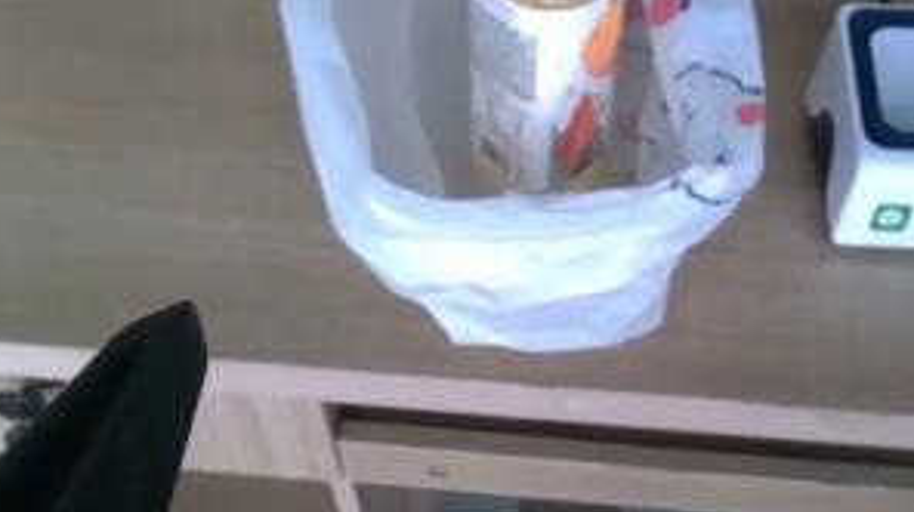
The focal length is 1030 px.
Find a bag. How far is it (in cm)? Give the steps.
Location: (538, 272)
Endpoints: (294, 75), (761, 75)
Span in the image = 761 - 294 = 467 px
True span ~ 18.6 cm
Distance = focal length * true span / span in the image = 1030 * 18.6 / 467 = 41.0 cm
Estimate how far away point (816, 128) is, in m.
0.518
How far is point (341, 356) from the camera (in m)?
0.448
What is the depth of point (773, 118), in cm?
54.2
